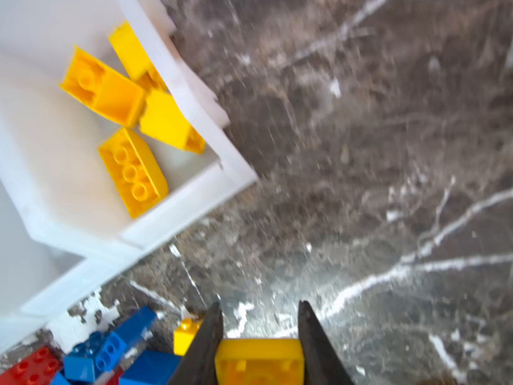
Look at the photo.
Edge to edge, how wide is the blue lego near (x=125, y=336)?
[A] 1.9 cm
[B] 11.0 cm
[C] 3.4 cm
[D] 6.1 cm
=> A
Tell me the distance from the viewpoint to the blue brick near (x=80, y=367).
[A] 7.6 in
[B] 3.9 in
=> A
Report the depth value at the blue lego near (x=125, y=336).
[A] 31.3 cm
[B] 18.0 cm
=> B
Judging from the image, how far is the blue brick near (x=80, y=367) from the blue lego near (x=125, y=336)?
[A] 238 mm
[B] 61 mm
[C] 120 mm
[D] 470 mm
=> B
